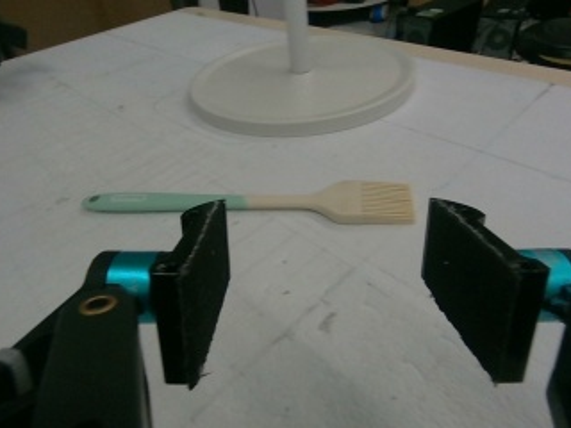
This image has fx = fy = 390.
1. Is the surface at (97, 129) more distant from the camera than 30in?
No
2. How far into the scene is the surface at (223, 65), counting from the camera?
Approximately 39.5cm
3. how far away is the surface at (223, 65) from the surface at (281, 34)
Approximately 12.8cm
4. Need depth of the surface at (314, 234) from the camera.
Approximately 21.1cm
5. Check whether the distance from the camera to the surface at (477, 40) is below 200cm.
Yes
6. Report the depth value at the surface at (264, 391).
Approximately 14.8cm
